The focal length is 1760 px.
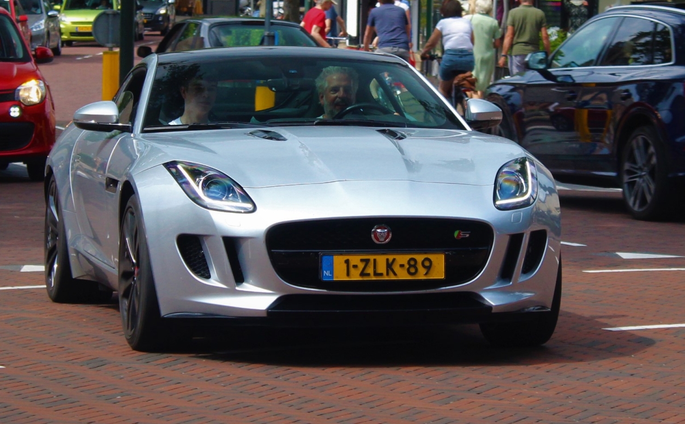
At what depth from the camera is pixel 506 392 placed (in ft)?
23.1

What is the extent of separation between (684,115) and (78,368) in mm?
7392

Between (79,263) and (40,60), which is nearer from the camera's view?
(79,263)

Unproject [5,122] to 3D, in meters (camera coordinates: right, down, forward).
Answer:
(-3.19, -0.85, 16.67)

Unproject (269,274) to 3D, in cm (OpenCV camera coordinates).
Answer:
(-30, 26, 725)

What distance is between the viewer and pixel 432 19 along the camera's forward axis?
44.5m

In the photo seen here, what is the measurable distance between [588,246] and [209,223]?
574 centimetres

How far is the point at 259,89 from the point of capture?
854cm

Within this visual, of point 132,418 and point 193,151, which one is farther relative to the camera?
point 193,151

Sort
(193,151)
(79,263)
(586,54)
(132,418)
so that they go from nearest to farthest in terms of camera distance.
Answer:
(132,418) < (193,151) < (79,263) < (586,54)

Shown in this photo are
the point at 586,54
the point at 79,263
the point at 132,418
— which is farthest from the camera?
the point at 586,54

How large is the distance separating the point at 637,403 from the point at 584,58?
8.99 meters

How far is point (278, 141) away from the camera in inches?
311

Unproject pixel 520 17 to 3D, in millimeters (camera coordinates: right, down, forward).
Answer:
(2332, -2557, 22961)

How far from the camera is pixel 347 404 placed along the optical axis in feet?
22.3

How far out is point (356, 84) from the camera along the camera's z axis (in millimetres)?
8634

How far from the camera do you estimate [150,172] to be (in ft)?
25.3

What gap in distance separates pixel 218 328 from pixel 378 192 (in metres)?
0.91

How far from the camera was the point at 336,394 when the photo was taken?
6986 millimetres

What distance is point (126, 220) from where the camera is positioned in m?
7.91

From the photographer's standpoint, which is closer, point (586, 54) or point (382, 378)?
point (382, 378)

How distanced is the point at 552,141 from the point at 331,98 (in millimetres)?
7402

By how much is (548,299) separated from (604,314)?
1547 mm
